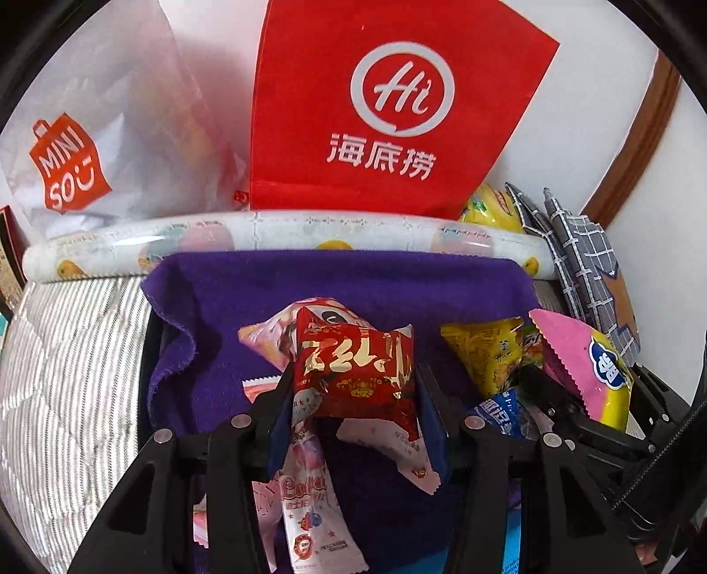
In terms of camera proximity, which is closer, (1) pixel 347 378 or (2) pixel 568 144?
(1) pixel 347 378

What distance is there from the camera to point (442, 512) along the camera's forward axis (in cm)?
13.1

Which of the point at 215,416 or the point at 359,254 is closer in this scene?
the point at 215,416

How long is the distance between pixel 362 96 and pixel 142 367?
0.23 m

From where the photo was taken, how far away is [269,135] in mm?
179

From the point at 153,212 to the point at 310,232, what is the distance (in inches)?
5.38

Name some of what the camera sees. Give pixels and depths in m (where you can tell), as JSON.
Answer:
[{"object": "white fruit-print roll", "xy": [283, 234], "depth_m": 0.190}, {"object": "red packet", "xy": [356, 371], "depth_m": 0.096}, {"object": "yellow snack", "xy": [486, 353], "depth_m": 0.176}, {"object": "white plastic bag", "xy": [102, 133]}, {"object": "blue-labelled pack", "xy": [497, 409], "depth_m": 0.159}, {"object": "red paper bag", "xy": [385, 111], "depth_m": 0.176}]

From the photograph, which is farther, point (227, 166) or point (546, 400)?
point (227, 166)

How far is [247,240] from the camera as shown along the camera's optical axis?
0.595 ft

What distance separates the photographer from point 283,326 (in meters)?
0.15

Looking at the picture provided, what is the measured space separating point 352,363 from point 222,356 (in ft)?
0.37

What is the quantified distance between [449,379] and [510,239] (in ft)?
0.60

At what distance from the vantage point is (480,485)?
0.169 feet

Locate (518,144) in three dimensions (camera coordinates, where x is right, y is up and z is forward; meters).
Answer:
(0.257, 0.254, 0.331)

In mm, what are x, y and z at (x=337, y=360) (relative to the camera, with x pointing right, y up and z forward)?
(-8, -22, 99)

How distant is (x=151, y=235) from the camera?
0.514ft

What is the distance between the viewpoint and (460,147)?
8.13 inches

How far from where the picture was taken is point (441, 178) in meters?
0.23
